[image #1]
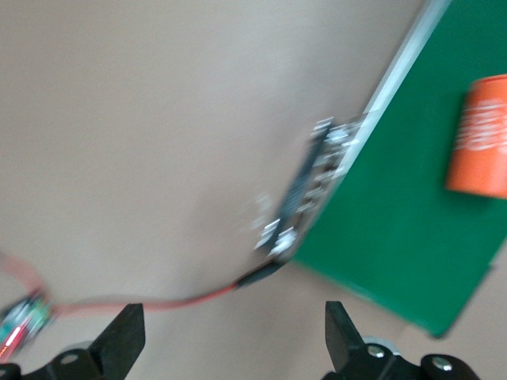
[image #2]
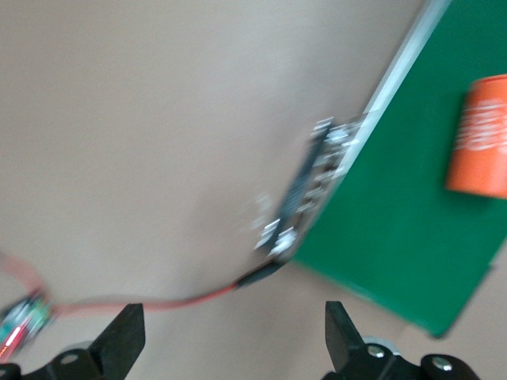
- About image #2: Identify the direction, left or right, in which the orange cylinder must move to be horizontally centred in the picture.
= left
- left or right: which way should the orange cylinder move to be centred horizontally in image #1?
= left
